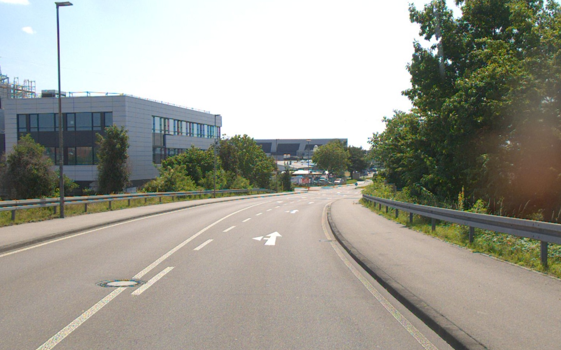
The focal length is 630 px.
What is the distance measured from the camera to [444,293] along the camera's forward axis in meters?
8.27

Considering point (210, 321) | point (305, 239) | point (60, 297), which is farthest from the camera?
point (305, 239)

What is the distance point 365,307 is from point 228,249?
709cm

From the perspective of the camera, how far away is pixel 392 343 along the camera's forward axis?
6098 mm

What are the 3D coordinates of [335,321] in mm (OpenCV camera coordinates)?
(628, 1588, 7067)

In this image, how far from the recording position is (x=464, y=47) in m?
27.4

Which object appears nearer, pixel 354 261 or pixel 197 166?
pixel 354 261

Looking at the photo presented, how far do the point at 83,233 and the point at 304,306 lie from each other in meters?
12.1

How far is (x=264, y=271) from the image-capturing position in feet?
36.2

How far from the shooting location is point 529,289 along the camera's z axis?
8418mm

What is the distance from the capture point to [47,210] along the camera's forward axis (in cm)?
2476

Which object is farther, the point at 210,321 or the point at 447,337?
the point at 210,321

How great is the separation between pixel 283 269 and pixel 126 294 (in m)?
3.55

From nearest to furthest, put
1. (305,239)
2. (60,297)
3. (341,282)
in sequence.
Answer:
1. (60,297)
2. (341,282)
3. (305,239)

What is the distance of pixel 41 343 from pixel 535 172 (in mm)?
15968

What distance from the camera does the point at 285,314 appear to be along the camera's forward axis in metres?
7.41

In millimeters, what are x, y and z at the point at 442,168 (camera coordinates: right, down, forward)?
(6838, -257, 26486)

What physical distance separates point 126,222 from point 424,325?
60.6 ft

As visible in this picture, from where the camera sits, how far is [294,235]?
19232 millimetres

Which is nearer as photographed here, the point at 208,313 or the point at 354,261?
the point at 208,313

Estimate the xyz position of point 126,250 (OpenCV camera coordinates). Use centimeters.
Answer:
(-346, 162, 1398)

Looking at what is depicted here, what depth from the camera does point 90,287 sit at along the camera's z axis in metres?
9.06

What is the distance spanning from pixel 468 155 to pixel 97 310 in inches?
815
